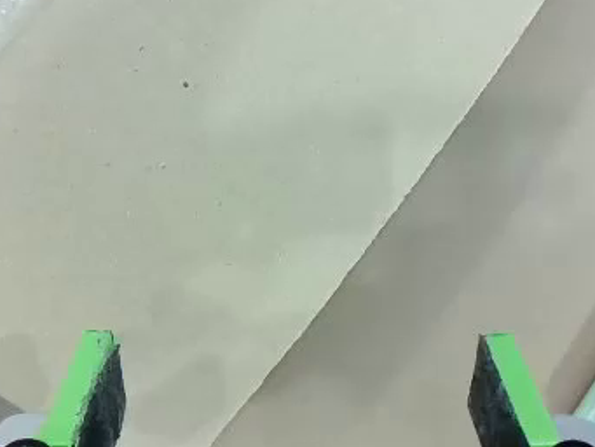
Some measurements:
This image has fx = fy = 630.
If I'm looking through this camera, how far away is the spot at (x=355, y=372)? 10 inches
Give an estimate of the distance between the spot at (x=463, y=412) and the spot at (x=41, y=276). 7 inches
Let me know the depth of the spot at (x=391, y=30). 8 inches
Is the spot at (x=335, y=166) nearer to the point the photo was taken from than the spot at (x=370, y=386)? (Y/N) Y
